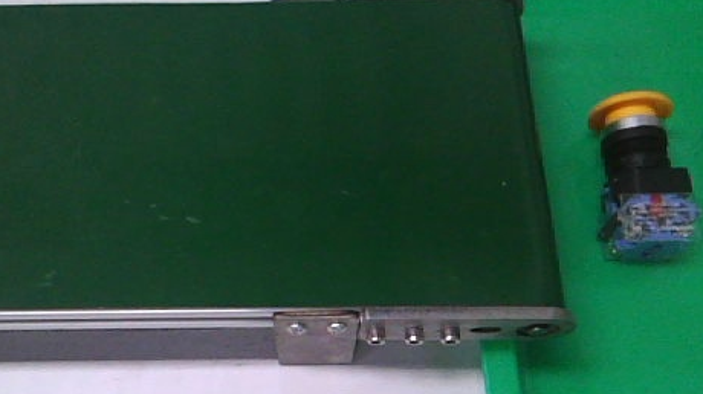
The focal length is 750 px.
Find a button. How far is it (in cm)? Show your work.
Pixel: (644, 177)
Edges: (639, 90), (651, 259)
Span in the image = sqrt((651 - 639)**2 + (259 - 90)**2) = 169 px
Real span ~ 7.8 cm
Distance = focal length * real span / span in the image = 750 * 7.8 / 169 = 34.6 cm
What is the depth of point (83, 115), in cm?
31.8
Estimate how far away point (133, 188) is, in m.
0.304
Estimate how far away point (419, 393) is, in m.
0.340
